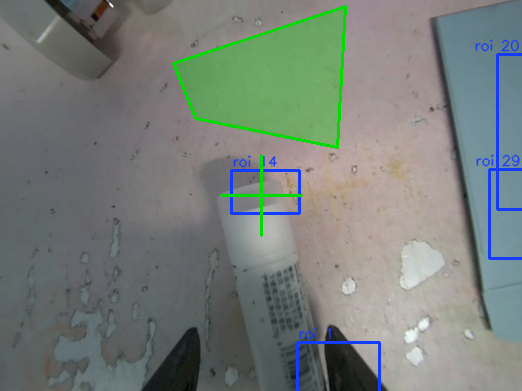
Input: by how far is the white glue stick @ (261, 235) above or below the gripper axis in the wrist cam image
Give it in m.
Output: Up: 0.043 metres
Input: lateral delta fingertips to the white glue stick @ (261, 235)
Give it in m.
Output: Right: 0.001 metres
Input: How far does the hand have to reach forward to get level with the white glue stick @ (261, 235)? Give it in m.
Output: 0.006 metres
